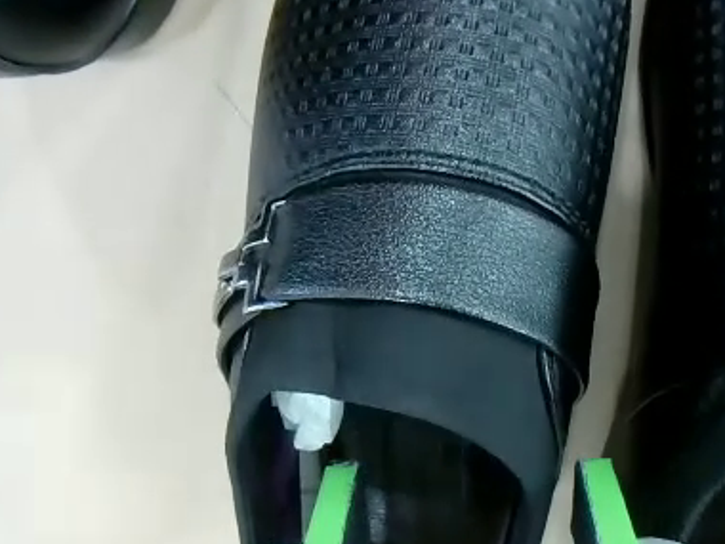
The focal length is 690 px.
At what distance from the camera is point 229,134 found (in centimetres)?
20.3

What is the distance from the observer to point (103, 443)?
0.245m

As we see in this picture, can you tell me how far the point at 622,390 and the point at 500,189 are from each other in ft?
0.384

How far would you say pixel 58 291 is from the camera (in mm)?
228

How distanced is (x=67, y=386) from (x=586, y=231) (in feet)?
0.641

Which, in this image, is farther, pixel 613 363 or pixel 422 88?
pixel 613 363

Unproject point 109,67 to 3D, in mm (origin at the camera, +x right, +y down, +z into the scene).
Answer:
(-81, -64, 203)

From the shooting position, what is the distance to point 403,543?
0.144 m

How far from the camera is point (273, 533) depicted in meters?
0.143

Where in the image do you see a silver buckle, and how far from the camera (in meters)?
(250, 268), 0.129 meters

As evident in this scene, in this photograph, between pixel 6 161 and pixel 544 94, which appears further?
pixel 6 161

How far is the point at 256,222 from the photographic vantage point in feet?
0.449

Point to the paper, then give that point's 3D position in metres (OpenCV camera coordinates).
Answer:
(306, 415), at (-0.012, 0.030, 0.143)

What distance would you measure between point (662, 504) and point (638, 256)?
3.65 inches

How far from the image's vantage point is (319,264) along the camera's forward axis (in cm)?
11.9

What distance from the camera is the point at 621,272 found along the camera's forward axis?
196mm

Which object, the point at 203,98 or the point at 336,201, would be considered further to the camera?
the point at 203,98

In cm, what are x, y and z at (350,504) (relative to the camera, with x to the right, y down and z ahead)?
(-0.3, 4.4, 12.6)

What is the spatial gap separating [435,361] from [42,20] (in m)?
0.115

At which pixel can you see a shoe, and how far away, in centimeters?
(426, 121), 12.3 centimeters
